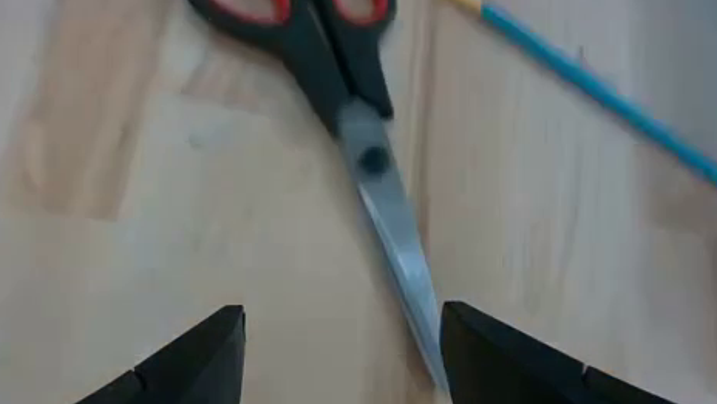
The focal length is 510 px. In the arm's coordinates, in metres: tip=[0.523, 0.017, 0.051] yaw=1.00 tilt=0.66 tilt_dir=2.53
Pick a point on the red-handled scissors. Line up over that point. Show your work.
Red-handled scissors: pixel (323, 41)
Going straight down, the gripper lands at: (332, 357)
Error right in the picture ~ -0.004 m
Error up in the picture ~ 0.108 m
Picture right, in the arm's axes = (cos(yaw), sin(yaw)) = (cos(1.00), sin(1.00)) = (0.540, 0.841)
Picture up, in the arm's axes = (-sin(yaw), cos(yaw)) = (-0.841, 0.540)
Move = error right * picture right + error up * picture up = -0.004 * (0.540, 0.841) + 0.108 * (-0.841, 0.540) = (-0.093, 0.055) m
Target = tip + move = (0.523, 0.017) + (-0.093, 0.055) = (0.430, 0.072) m
Distance to move = sqrt((-0.093)**2 + 0.055**2) = 0.108 m
Lined up before moving (within 0.02 m)? 0.108 >= 0.02, so no
